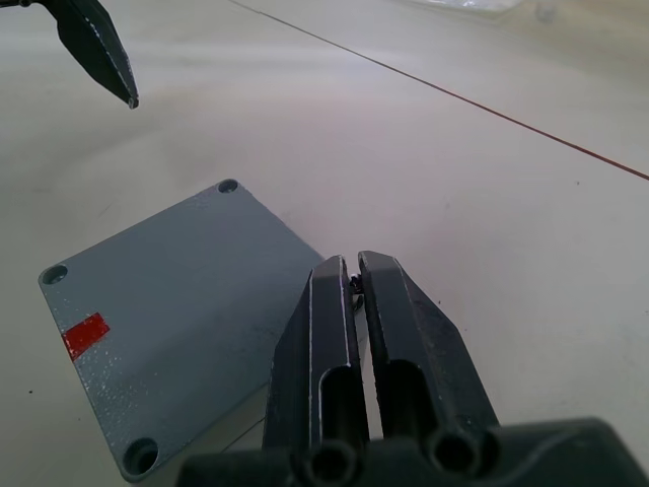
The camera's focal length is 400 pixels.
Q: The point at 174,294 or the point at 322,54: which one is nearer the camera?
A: The point at 174,294.
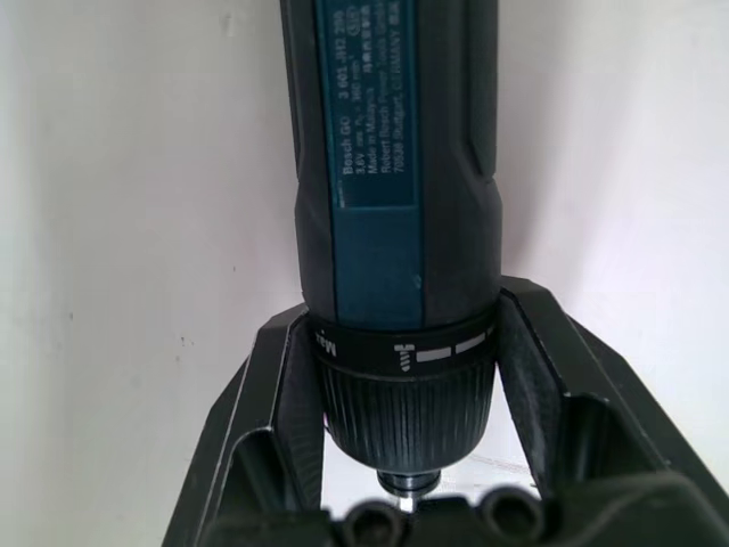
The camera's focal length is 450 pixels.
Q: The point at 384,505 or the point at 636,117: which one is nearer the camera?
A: The point at 384,505.
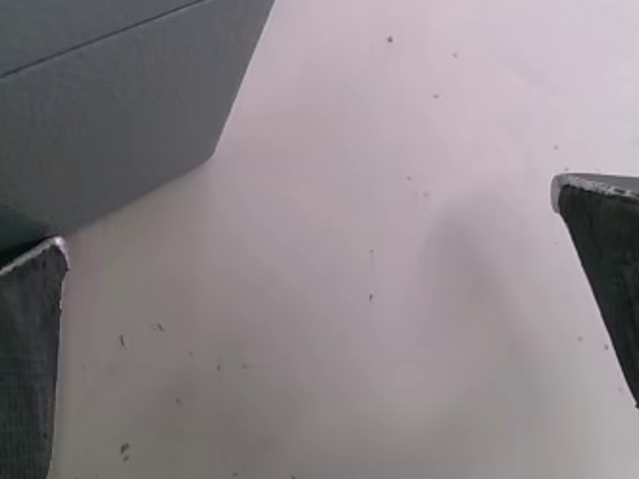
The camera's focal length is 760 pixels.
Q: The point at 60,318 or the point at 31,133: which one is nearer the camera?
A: The point at 31,133.
